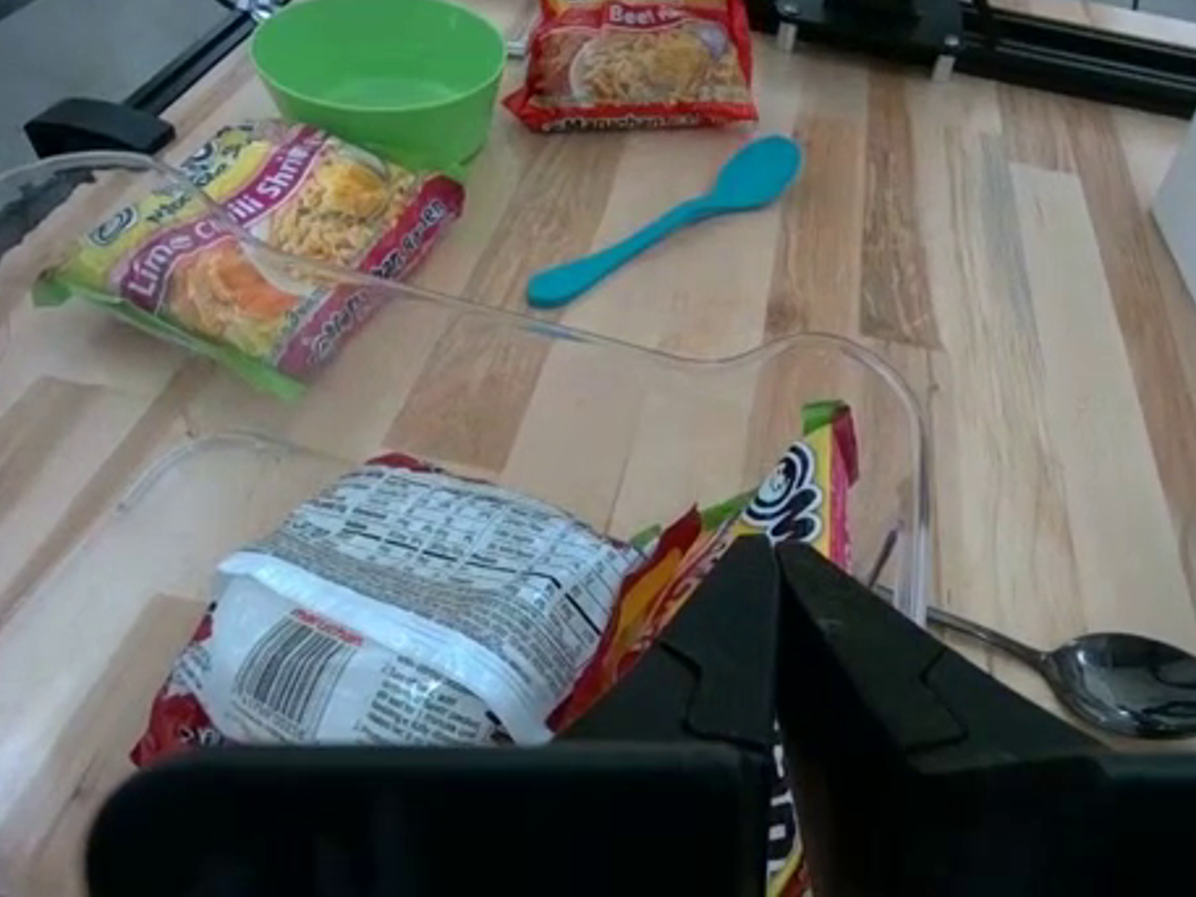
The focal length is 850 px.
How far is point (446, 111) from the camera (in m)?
0.390
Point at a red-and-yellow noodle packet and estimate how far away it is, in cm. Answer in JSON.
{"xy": [639, 64], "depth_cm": 45.2}
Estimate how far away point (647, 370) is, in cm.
36.0
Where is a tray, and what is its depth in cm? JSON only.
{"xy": [77, 464], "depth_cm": 29.3}
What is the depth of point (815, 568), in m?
0.093
